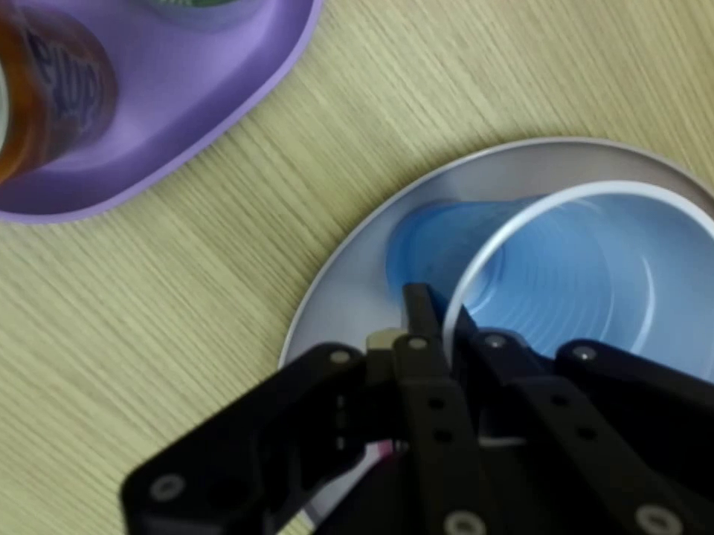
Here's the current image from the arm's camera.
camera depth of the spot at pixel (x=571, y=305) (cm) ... 22.1
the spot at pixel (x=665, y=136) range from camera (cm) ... 27.3
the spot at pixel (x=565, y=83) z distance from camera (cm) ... 25.5
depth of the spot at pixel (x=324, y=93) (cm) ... 23.7
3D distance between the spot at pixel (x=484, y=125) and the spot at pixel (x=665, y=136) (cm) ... 9.3
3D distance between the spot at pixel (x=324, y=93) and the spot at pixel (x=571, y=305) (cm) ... 13.6
